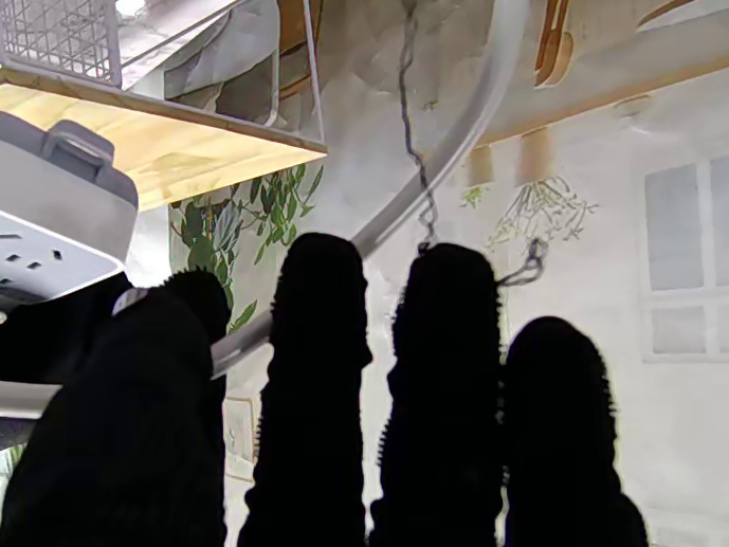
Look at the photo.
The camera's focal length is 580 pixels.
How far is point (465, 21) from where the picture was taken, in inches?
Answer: 25.6 inches
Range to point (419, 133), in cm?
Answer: 66.8 centimeters
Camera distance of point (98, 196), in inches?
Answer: 6.5 inches
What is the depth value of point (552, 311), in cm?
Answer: 54.1 centimeters
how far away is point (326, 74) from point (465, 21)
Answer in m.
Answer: 0.211 meters
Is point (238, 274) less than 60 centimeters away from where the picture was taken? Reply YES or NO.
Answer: NO
